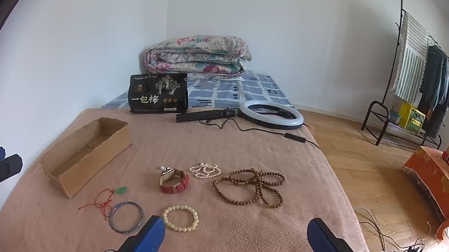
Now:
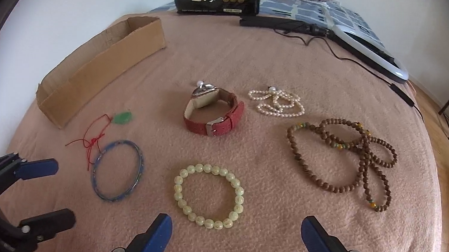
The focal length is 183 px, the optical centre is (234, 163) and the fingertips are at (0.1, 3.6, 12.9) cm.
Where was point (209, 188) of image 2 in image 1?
[180, 215]
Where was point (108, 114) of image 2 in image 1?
[110, 188]
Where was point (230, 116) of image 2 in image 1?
[183, 181]
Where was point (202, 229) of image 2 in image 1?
[181, 233]
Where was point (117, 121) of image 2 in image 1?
[118, 192]
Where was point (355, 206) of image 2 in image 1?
[259, 208]
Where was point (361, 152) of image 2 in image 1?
[256, 182]
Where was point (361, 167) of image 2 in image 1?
[257, 189]
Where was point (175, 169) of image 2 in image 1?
[161, 210]
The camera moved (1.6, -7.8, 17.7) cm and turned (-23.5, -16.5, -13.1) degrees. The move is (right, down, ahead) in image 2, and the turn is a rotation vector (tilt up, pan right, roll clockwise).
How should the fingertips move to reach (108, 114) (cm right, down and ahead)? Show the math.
Match in image 1: (110, 188)
Lens distortion: too large to triangulate
Depth by eye ≈ 20.7 cm
Right of the camera ≈ -17.9 cm
Down from the camera ≈ -7.0 cm
Offset = (right, down, depth) - fingertips = (-17.9, -7.0, 20.7) - (0.1, 3.6, 12.9) = (-18.0, -10.6, 7.8) cm
Between the fingers? no
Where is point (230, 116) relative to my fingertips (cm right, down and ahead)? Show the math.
Match in image 1: (183, 181)
Lens distortion: too large to triangulate
Depth by eye ≈ 17.6 cm
Right of the camera = (x - centre x) * depth / focal length = (230 - 234) * 17.6 / 183 = -0.4 cm
Down from the camera = (y - centre y) * depth / focal length = (116 - 163) * 17.6 / 183 = -4.5 cm
Offset = (right, down, depth) - fingertips = (-0.4, -4.5, 17.6) - (0.1, 3.6, 12.9) = (-0.5, -8.1, 4.7) cm
Between the fingers? no
